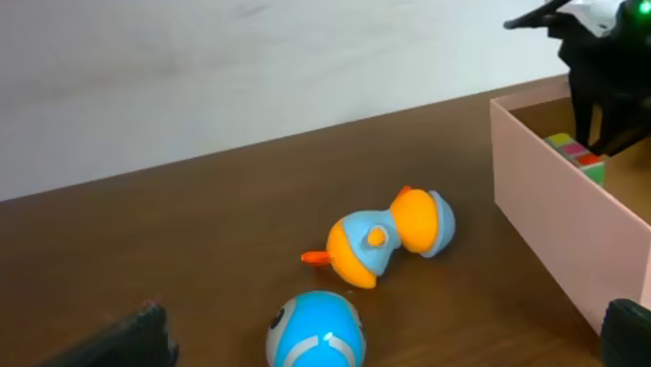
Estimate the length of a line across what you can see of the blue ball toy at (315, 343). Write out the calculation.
True size ≈ 5.6 cm
Edge pixels: (267, 343), (364, 343)
Size in the image = 364 - 267 = 97 px
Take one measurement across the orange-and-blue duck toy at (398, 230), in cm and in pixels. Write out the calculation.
True size ≈ 10.0 cm
Edge pixels: (332, 266), (447, 205)
Size in the image = √((447 - 332)² + (266 - 205)²) = 130 px
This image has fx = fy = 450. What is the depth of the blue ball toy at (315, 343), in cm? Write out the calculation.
Distance from the camera = focal length × true size / size in the image = 450 × 5.6 / 97 = 26.0 cm
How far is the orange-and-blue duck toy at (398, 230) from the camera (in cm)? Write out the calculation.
Distance from the camera = focal length × true size / size in the image = 450 × 10.0 / 130 = 34.6 cm
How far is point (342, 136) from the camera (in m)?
0.60
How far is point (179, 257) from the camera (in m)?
0.42
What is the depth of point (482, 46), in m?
0.62
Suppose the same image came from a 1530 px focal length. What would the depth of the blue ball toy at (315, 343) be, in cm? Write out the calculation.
Distance from the camera = focal length × true size / size in the image = 1530 × 5.6 / 97 = 88.3 cm
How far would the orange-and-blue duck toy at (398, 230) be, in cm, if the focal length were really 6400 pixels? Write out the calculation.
Distance from the camera = focal length × true size / size in the image = 6400 × 10.0 / 130 = 492.3 cm
